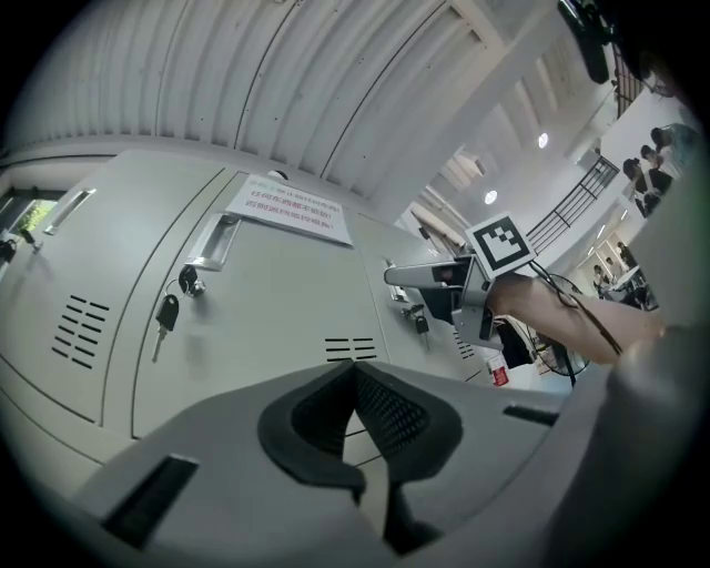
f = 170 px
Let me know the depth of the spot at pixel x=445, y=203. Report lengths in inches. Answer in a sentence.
From the viewpoint of this photo, the spot at pixel x=445, y=203 is 159.9in away.
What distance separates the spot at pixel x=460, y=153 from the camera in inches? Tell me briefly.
The spot at pixel x=460, y=153 sits 124.1in from the camera.
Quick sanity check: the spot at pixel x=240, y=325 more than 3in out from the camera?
yes
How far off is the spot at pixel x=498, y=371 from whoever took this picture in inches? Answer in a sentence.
From where the picture was taken, the spot at pixel x=498, y=371 is about 14.5in away.
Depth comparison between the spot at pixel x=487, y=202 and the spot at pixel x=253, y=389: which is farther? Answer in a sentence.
As for the spot at pixel x=487, y=202 and the spot at pixel x=253, y=389, the farther away is the spot at pixel x=487, y=202.
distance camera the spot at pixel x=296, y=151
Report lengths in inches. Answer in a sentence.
The camera sees the spot at pixel x=296, y=151 at a depth of 41.7in.
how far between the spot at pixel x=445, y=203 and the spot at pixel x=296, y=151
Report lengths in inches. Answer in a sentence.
The real-world distance between the spot at pixel x=445, y=203 and the spot at pixel x=296, y=151 is approximately 172.6in.
